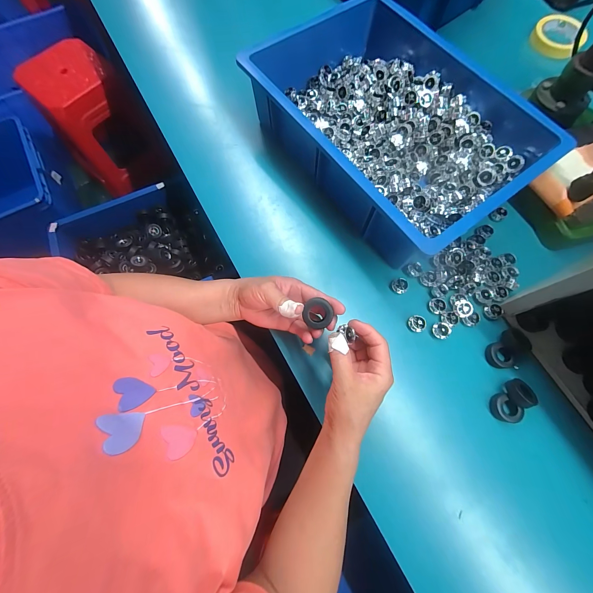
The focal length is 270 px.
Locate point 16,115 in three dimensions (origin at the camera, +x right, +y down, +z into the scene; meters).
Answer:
(-1.385, -0.896, 1.312)

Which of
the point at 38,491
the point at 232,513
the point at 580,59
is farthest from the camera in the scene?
the point at 580,59

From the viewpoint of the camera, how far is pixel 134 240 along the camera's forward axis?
683mm

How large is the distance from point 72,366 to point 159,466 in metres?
0.10

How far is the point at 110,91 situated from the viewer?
1.16 metres

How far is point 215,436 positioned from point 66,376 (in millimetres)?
129

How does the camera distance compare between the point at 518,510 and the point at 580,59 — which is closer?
the point at 518,510

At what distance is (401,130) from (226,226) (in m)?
0.34

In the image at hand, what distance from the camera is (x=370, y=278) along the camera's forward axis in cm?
43.8

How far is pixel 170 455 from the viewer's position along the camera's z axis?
0.21 m

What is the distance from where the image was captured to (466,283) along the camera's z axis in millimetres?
425

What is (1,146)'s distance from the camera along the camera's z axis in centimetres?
134.7

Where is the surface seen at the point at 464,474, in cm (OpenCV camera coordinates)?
(22.7, 24.0, 35.8)

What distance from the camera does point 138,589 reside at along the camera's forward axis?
15.4 cm

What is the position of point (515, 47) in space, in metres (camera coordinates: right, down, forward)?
(0.525, -0.598, 0.637)

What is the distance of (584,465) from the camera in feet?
1.20

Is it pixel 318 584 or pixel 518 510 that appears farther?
pixel 518 510

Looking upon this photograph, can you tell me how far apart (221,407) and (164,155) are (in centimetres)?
160.1

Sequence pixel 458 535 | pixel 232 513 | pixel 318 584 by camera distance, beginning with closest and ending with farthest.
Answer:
pixel 232 513, pixel 318 584, pixel 458 535

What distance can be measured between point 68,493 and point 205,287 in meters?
0.26

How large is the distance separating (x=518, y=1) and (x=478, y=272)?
0.79m

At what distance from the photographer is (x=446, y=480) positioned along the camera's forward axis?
354 millimetres

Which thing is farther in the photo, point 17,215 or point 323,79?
point 17,215
